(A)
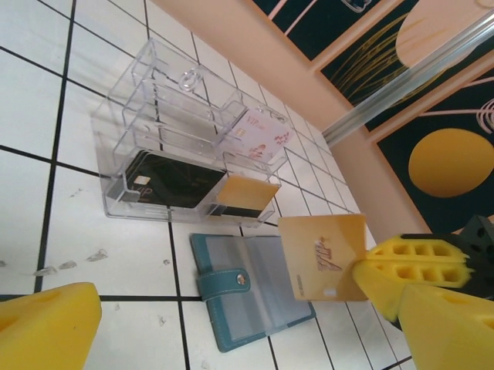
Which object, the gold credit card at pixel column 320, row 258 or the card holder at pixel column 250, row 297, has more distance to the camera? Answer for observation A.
My answer is the card holder.
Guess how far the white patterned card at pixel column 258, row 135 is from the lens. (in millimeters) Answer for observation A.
Around 330 millimeters.
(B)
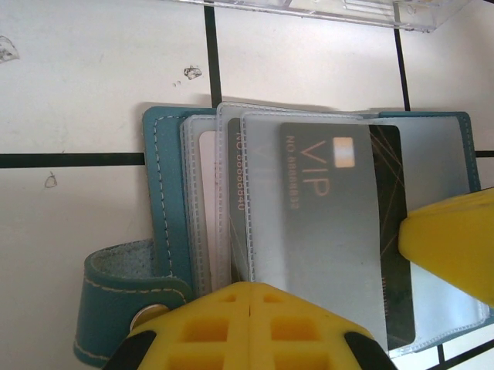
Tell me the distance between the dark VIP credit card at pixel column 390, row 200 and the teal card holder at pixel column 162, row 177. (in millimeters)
86 millimeters
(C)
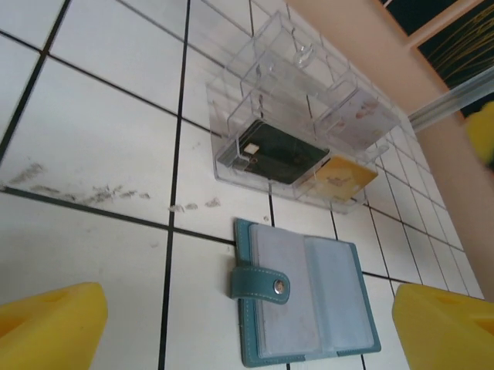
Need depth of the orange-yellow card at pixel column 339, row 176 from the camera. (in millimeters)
It's about 322 millimeters away.
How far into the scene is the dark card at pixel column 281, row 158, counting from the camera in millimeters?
About 273 millimeters.
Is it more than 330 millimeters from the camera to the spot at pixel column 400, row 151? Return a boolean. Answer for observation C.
true
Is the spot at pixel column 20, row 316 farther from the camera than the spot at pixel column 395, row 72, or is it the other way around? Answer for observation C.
The spot at pixel column 395, row 72 is farther.
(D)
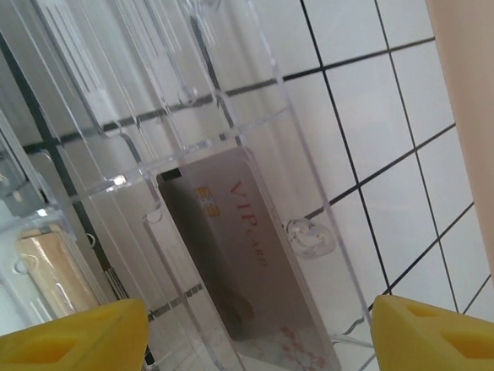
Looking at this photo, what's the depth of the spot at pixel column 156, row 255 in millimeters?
Estimated at 179 millimeters.
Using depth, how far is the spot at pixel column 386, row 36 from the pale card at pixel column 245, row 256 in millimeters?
They're about 293 millimeters apart.
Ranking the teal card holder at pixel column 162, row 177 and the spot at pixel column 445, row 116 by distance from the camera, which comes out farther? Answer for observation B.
The spot at pixel column 445, row 116 sits farther back.
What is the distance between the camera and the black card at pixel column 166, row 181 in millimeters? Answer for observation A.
Around 254 millimeters.
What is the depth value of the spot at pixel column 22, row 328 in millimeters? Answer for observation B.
Its depth is about 79 millimeters.
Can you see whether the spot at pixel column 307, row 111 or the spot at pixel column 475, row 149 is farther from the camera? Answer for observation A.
The spot at pixel column 307, row 111, it's more distant.
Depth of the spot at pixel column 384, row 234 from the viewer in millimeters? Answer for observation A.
The depth is 787 millimeters.
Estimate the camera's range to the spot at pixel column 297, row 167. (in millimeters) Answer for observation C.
It's about 289 millimeters away.
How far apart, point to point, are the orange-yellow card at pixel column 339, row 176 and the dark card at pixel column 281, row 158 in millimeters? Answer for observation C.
Best guess: 84 millimeters.
